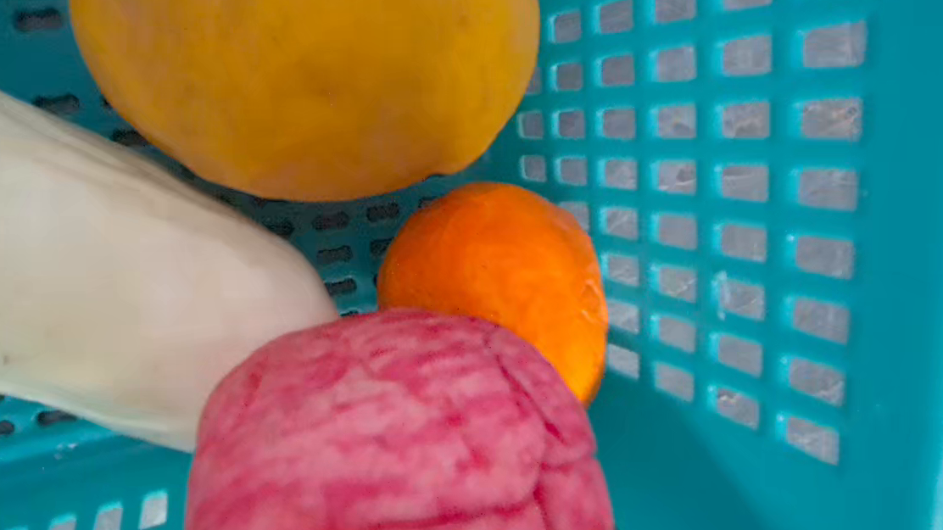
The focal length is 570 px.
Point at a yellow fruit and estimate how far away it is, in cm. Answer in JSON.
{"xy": [302, 1], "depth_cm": 9.4}
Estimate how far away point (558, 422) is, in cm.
7.5
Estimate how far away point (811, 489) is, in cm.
10.4
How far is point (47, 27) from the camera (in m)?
0.135
